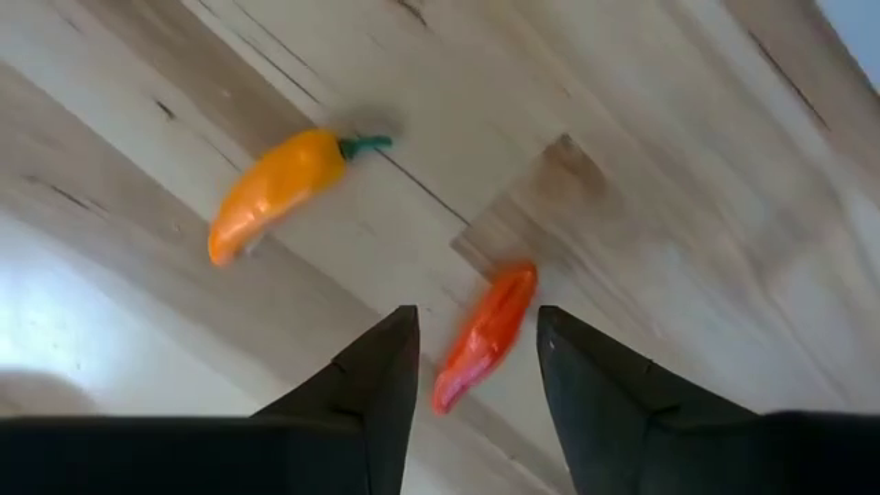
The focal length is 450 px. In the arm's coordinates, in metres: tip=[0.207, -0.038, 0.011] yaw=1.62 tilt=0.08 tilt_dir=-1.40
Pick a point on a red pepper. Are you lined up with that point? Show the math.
Red pepper: at (490, 330)
Spot straight below the gripper: (484, 297)
Offset right in the picture ≈ 0.002 m
Offset up in the picture ≈ -0.009 m
Picture right, in the arm's axes = (cos(yaw), sin(yaw)) = (cos(1.62), sin(1.62)) = (-0.049, 0.999)
Picture up, in the arm's axes = (-sin(yaw), cos(yaw)) = (-0.999, -0.049)
Move = offset right · picture right + offset up · picture up = 0.002 · (-0.049, 0.999) + (-0.009) · (-0.999, -0.049) = (0.009, 0.002) m
New position = tip + move = (0.207, -0.038) + (0.009, 0.002) = (0.216, -0.036) m
Distance to move = √(0.009² + 0.002²) = 0.009 m
Lined up (within 0.02 m)? 0.009 < 0.02, so yes
